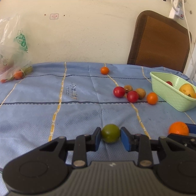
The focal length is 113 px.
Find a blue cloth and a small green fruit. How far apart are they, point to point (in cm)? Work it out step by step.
Blue cloth: pixel (34, 105), depth ≈ 19.1 cm
Small green fruit: pixel (110, 133), depth ≈ 14.5 cm
Difference across the image ≈ 16.2 cm
Depth difference = 19.1 − 14.5 = 4.6 cm
Straight-line distance = √(difference across the image² + depth difference²) = √(16.2² + 4.6²) = 16.8 cm
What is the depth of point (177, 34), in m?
0.410
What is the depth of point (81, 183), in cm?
4.3
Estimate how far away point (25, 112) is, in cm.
17.0
